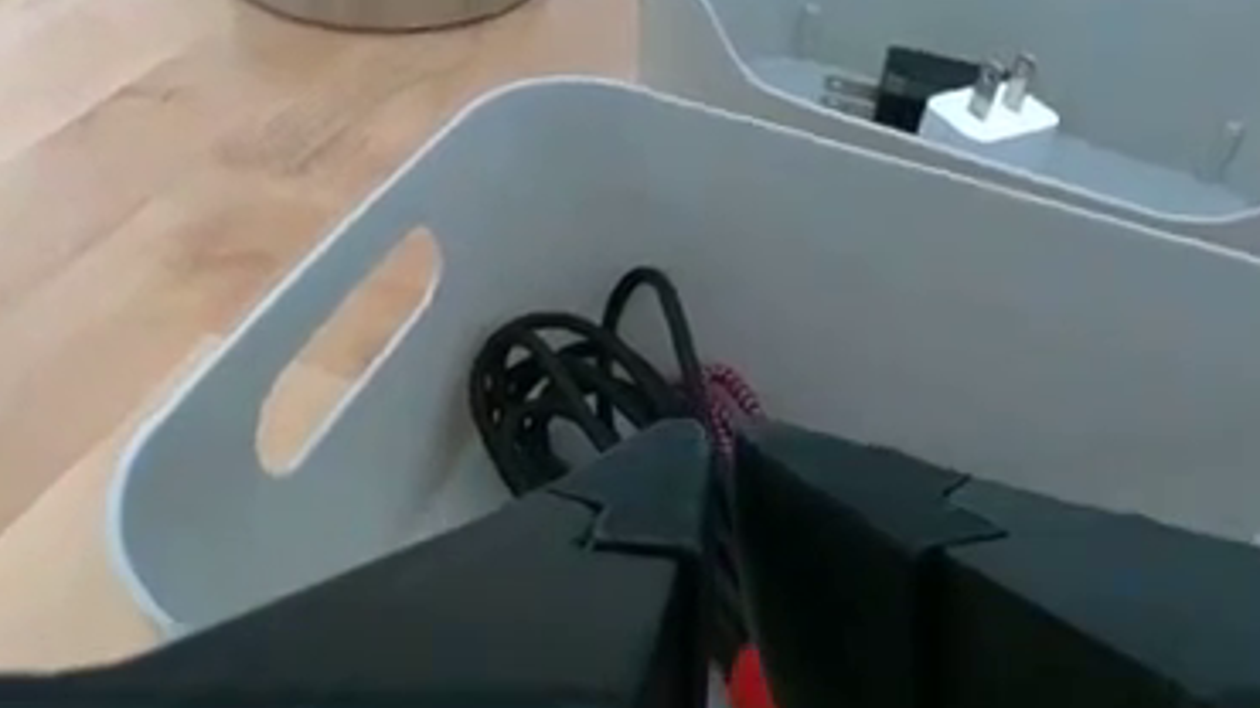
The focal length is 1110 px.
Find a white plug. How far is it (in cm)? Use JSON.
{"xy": [985, 120], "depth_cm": 29.3}
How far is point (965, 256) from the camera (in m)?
0.207
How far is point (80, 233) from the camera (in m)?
0.288
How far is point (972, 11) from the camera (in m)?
0.364
